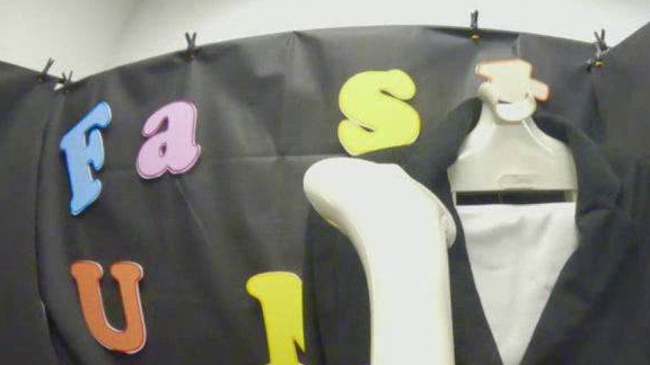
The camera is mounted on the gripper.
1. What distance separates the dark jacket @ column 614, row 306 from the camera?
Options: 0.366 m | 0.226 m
0.226 m
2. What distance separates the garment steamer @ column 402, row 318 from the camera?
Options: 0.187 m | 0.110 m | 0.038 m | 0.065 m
0.110 m
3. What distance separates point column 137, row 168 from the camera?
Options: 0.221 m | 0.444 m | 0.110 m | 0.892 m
0.892 m
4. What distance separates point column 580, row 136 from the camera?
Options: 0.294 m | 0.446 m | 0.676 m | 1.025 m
0.294 m
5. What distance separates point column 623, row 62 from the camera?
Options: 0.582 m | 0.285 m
0.582 m
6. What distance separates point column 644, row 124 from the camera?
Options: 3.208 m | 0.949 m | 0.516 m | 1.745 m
0.516 m
